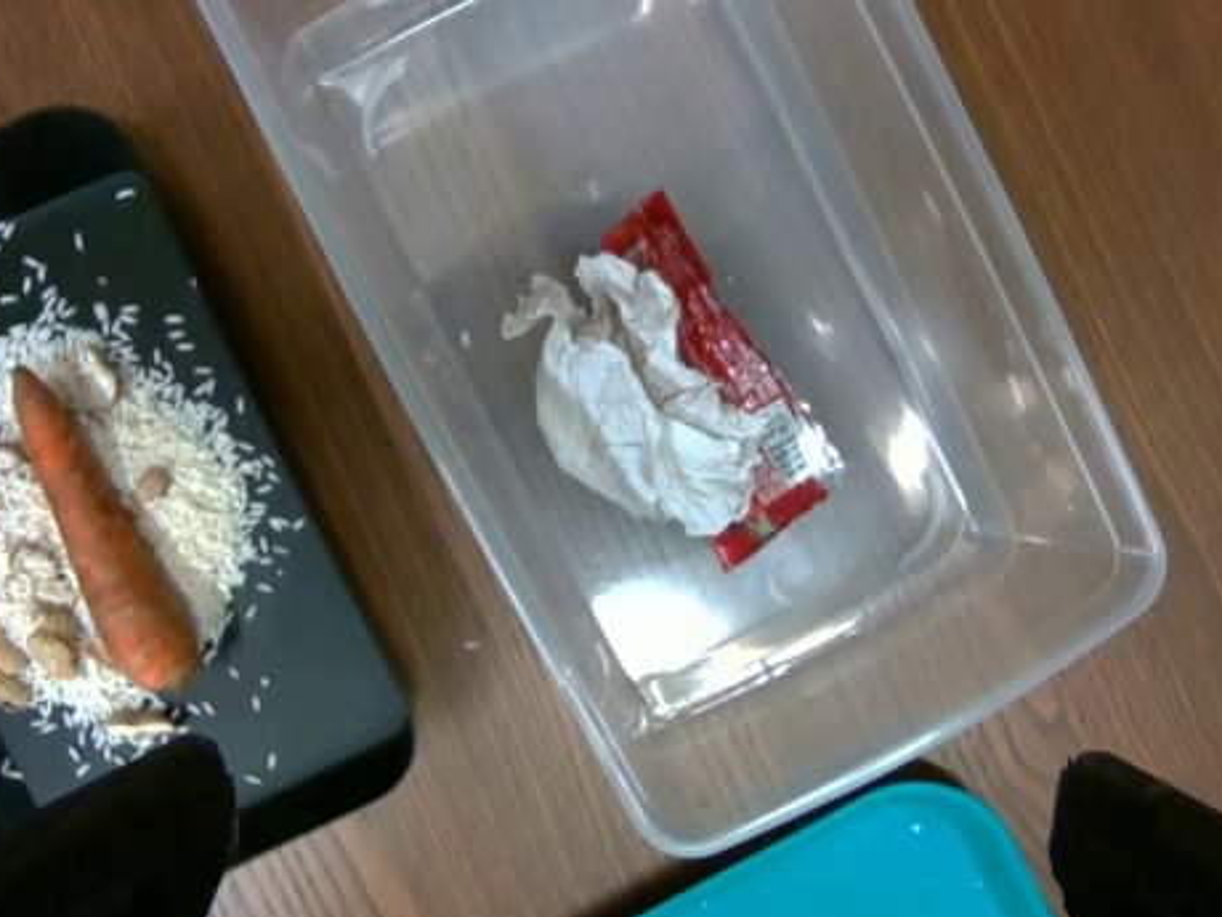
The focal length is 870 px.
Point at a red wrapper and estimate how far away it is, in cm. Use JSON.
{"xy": [721, 360], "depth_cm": 29.5}
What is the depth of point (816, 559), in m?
0.365
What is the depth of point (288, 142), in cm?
24.3
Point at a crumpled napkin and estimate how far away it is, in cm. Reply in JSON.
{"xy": [630, 400], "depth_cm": 29.2}
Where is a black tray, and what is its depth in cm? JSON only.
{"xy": [298, 695], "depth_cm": 34.6}
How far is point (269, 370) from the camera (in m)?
0.345
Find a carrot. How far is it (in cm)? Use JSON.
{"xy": [96, 532], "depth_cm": 31.3}
